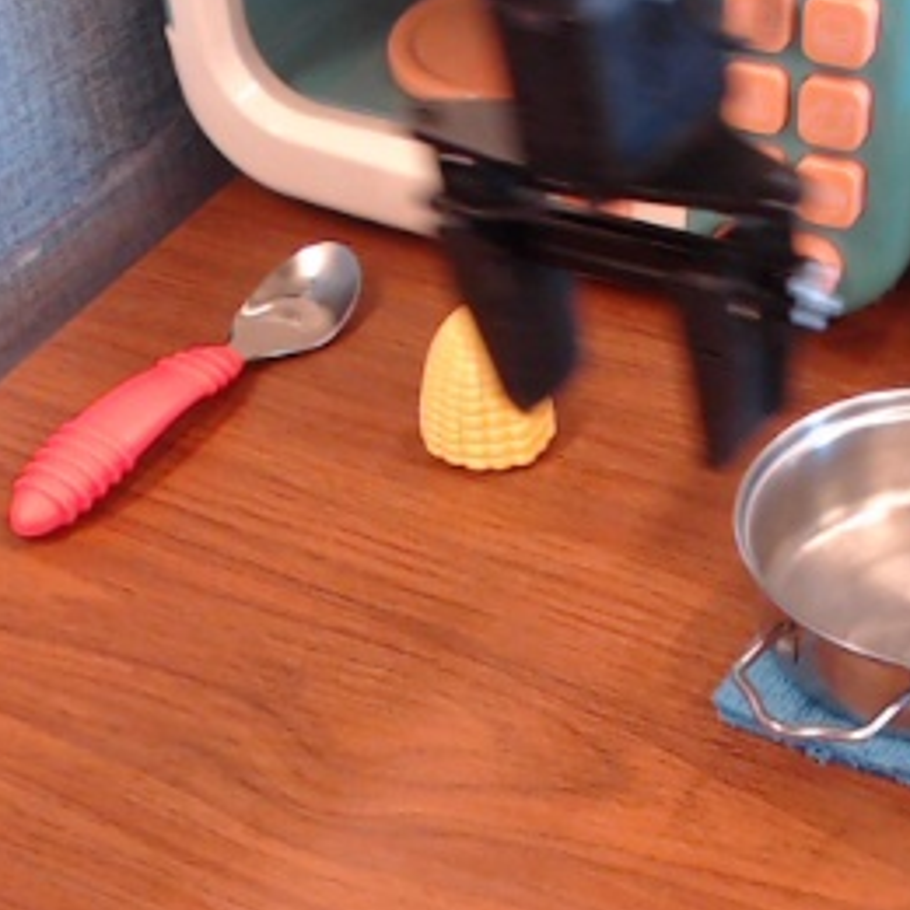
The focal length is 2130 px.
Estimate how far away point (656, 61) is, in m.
0.433
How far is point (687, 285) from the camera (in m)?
0.436
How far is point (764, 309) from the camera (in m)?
0.441
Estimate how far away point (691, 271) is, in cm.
43.5
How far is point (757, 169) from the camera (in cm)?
43.0
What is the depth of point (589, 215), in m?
0.465
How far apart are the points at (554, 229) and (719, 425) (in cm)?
5.6
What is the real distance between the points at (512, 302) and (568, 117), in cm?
6.1
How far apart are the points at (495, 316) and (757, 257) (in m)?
0.072
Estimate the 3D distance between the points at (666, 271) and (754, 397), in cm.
3.5
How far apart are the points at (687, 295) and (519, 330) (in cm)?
6.3
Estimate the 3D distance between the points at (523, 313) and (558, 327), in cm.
1.4
